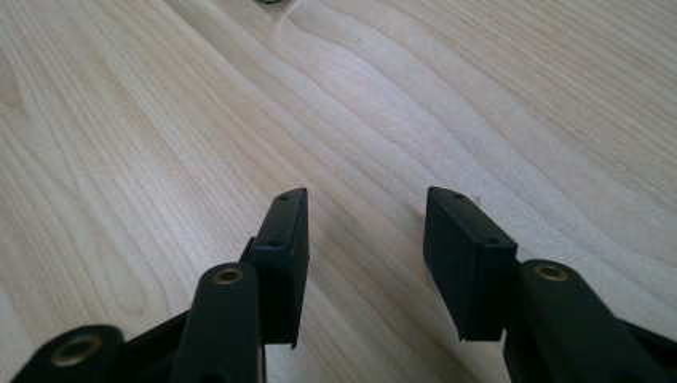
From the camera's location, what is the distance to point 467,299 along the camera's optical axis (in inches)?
2.82

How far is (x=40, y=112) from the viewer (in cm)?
14.1

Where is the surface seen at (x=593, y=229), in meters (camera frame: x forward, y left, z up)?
(0.107, -0.079, -0.012)

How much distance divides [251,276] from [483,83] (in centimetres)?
10.5

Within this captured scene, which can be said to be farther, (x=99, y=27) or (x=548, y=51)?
(x=99, y=27)

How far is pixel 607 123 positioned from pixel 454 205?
7.6cm

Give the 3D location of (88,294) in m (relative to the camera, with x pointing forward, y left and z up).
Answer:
(0.117, 0.085, -0.035)

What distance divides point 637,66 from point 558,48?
0.086ft

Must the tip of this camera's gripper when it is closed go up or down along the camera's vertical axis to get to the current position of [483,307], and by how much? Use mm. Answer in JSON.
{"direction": "down", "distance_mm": 17}

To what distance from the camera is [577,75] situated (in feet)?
0.398

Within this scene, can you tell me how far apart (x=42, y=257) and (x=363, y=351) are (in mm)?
117

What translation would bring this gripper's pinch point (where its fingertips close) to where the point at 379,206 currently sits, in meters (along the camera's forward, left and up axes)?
(0.003, -0.005, 0.001)

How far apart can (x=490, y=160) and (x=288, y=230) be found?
7.7cm

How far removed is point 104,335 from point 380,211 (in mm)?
81

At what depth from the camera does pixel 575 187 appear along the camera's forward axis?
4.36 inches

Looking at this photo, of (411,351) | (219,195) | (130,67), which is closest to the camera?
(411,351)

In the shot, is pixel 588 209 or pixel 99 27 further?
pixel 99 27

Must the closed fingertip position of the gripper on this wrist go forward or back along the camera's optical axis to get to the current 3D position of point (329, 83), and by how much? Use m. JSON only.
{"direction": "forward", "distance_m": 0.018}

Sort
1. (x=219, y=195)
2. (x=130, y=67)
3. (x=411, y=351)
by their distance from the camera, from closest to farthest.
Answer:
(x=411, y=351) < (x=219, y=195) < (x=130, y=67)

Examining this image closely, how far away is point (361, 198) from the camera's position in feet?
0.383

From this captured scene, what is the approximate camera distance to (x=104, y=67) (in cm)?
14.4

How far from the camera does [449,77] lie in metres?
0.126

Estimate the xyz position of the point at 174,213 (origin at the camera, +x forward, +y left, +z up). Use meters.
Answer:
(0.122, 0.058, -0.008)

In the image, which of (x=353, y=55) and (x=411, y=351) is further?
(x=353, y=55)

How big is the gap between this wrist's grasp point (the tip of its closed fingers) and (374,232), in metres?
0.008

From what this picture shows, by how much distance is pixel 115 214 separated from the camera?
125mm

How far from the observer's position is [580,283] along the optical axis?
62 mm
